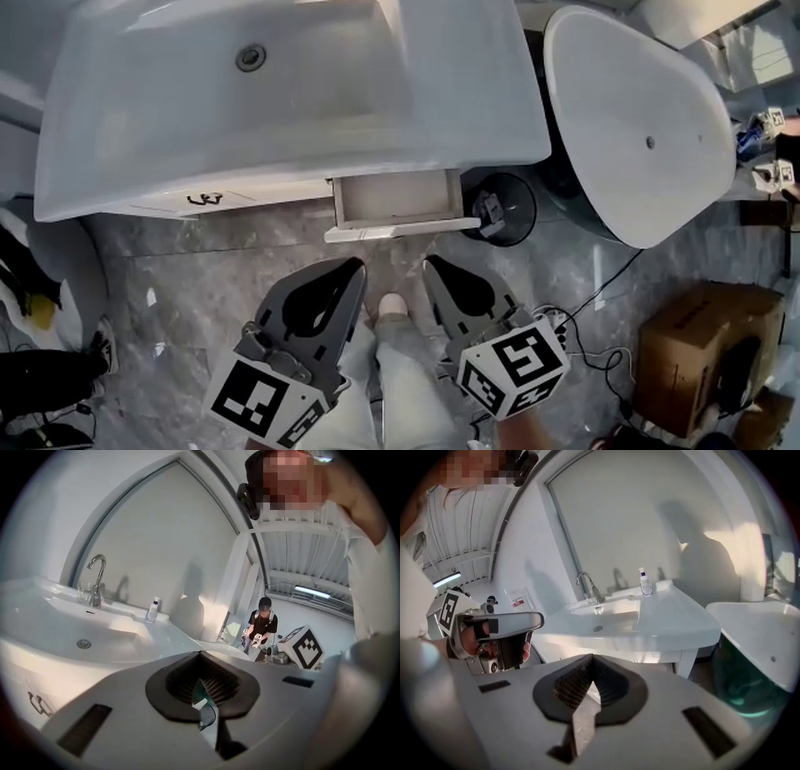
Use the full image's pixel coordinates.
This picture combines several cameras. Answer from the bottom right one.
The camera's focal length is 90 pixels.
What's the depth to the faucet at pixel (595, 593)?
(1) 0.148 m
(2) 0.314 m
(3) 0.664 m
3
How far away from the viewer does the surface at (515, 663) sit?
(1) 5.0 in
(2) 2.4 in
1
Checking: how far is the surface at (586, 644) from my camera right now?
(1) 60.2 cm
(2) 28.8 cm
2
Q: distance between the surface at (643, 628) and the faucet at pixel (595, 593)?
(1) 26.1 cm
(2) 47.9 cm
2
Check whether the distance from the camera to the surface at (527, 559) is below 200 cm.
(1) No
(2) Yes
2
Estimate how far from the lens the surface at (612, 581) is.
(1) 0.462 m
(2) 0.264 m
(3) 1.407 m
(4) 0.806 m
4
